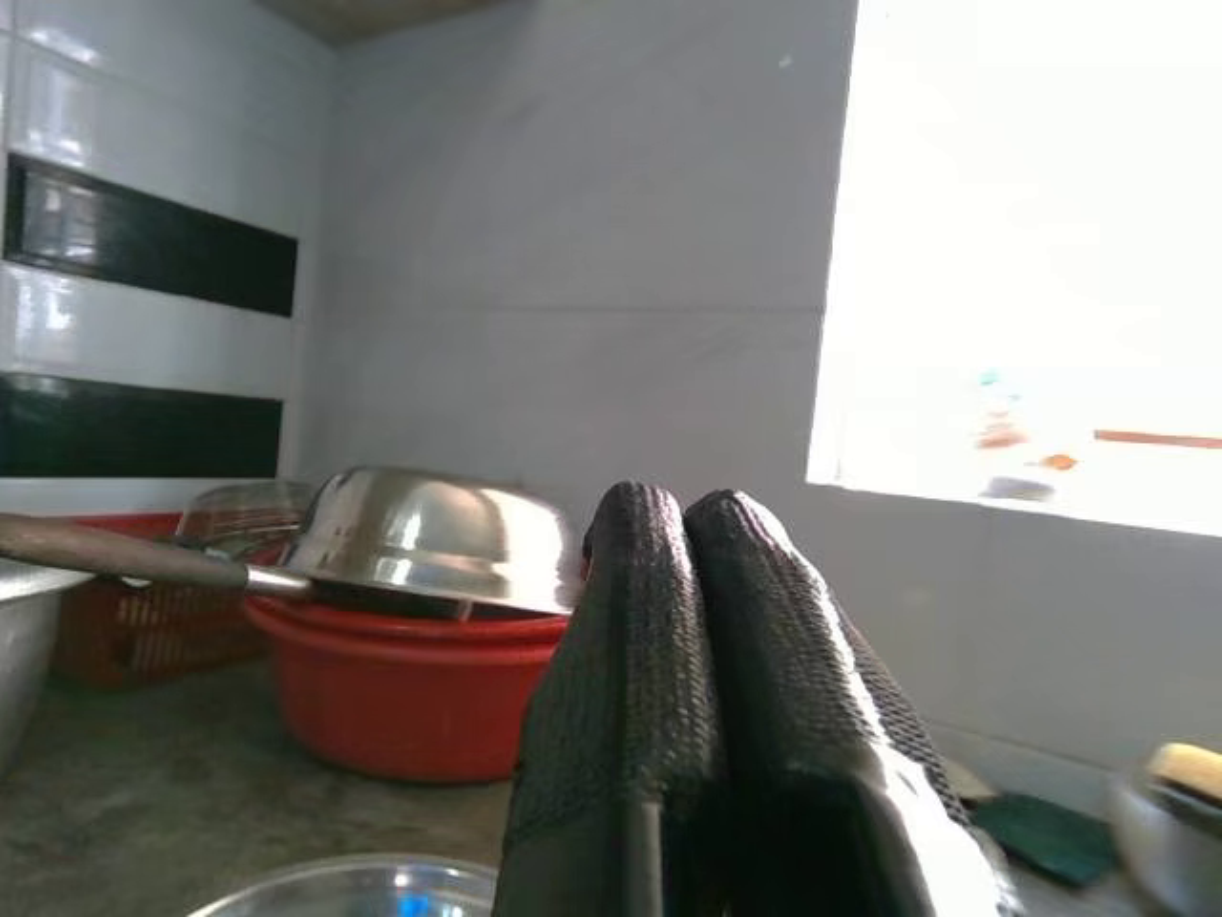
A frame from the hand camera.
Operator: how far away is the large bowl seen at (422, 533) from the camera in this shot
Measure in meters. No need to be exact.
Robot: 0.48 meters
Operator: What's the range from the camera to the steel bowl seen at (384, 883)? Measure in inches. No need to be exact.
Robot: 12 inches
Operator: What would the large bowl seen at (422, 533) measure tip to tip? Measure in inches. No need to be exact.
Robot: 7 inches
